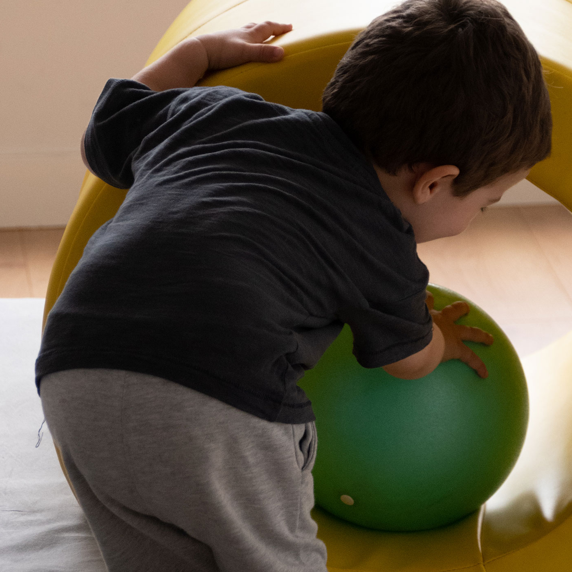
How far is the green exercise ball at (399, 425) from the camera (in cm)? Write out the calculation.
Edge pixels: (297, 383), (527, 383)
Physical span ≈ 21.5 cm
Span in the image = 527 - 297 = 230 px
Focal length ≈ 2220 px
Depth = focal length · physical span / span in the image = 2220 · 21.5 / 230 = 207.5 cm
